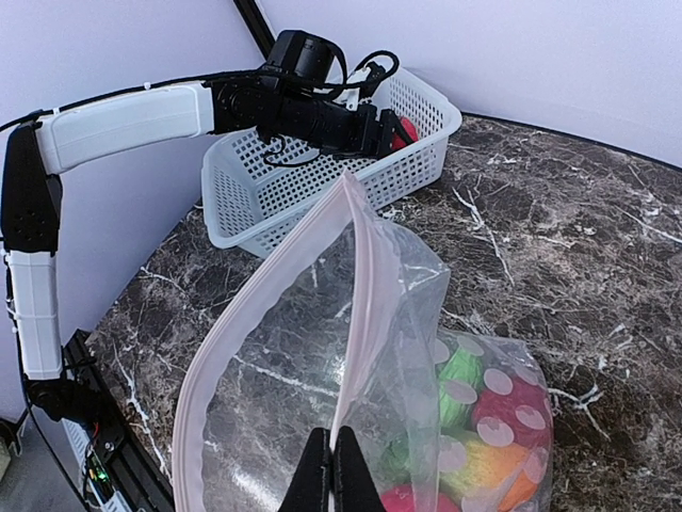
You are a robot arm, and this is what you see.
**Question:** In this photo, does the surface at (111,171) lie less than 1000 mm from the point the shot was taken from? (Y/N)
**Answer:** Y

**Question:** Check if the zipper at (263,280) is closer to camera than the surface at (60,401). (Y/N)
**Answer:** Y

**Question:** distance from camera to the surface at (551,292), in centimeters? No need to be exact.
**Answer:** 35 cm

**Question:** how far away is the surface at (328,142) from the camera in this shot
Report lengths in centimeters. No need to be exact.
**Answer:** 44 cm

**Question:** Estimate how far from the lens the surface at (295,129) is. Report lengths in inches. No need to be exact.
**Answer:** 16 in

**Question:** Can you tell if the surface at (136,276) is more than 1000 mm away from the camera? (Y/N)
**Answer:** N

